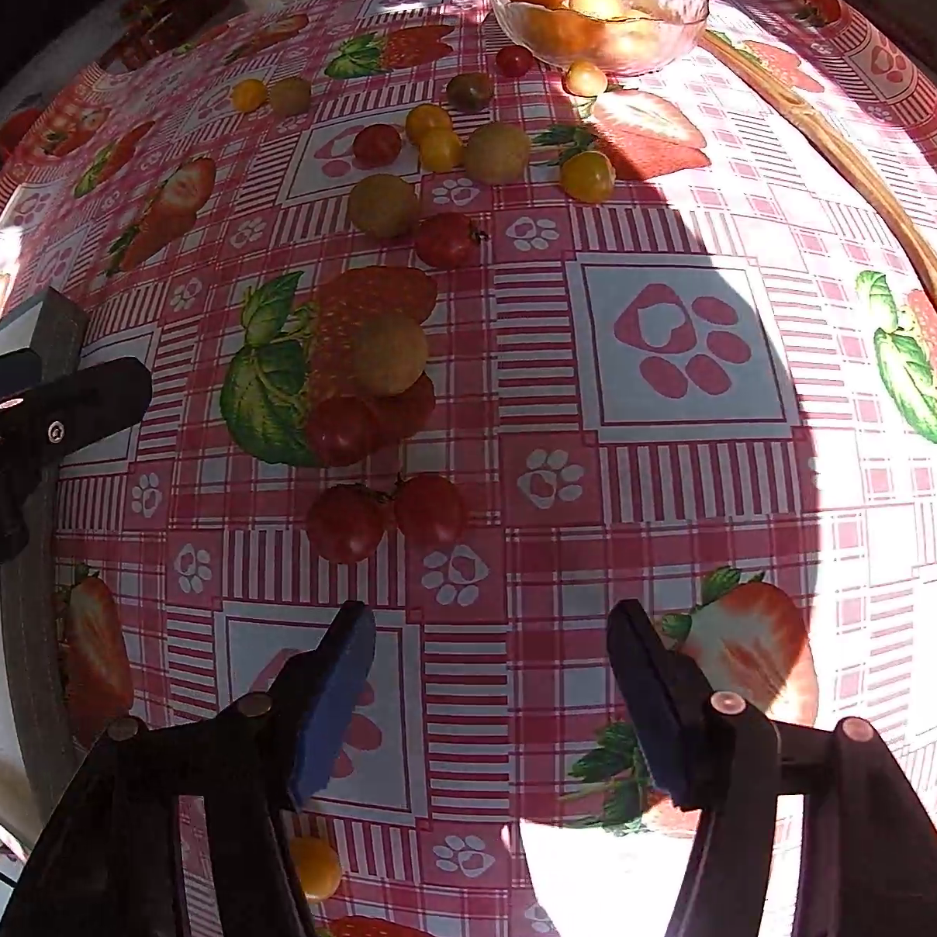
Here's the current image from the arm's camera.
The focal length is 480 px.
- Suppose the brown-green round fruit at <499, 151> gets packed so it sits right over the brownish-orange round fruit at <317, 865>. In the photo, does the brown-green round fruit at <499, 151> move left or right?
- Left
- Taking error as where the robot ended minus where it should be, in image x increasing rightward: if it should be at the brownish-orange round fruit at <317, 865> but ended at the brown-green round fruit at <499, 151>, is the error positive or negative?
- Positive
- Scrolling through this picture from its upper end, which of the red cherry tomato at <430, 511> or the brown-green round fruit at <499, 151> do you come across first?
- The brown-green round fruit
